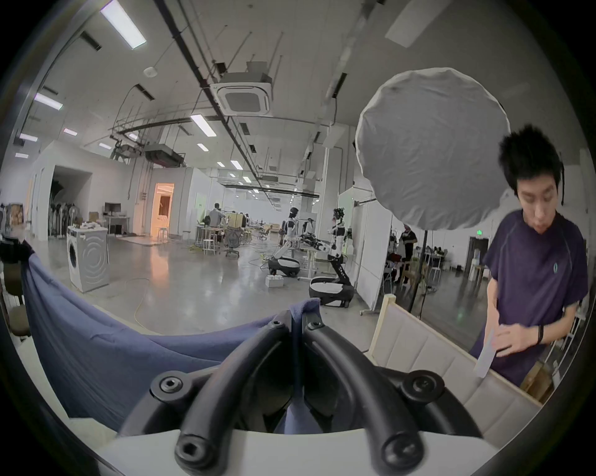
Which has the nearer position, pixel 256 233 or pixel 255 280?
pixel 255 280

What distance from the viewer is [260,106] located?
257.1 cm

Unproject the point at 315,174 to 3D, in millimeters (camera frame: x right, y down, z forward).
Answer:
(716, -2616, 6922)

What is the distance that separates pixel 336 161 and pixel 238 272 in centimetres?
483.6

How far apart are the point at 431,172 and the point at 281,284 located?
304.5cm

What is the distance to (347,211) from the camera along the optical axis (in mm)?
3604

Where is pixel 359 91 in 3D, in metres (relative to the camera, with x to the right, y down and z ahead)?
(1.566, -3.758, 3.301)

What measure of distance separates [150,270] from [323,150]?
680.3 centimetres

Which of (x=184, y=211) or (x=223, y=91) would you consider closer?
(x=223, y=91)

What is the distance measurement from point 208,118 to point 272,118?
109.43 inches

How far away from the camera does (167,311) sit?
5.439ft

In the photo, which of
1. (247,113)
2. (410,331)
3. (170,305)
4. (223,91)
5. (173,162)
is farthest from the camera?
(173,162)

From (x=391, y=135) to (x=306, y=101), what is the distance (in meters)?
5.27

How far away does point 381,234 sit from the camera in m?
2.51

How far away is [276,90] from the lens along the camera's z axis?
391.1cm

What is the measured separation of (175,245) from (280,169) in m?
5.74

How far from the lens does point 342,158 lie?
18.858 ft

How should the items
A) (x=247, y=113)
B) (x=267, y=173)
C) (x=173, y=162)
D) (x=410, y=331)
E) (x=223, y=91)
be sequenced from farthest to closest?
(x=267, y=173)
(x=173, y=162)
(x=247, y=113)
(x=223, y=91)
(x=410, y=331)

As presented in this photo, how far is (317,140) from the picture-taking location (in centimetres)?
620.4

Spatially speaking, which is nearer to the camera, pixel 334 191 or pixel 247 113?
pixel 247 113

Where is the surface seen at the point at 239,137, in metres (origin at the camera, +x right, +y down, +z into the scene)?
(-2.261, -3.852, 5.784)

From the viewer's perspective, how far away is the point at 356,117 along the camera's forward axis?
4604mm

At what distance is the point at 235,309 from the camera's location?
85.70 inches
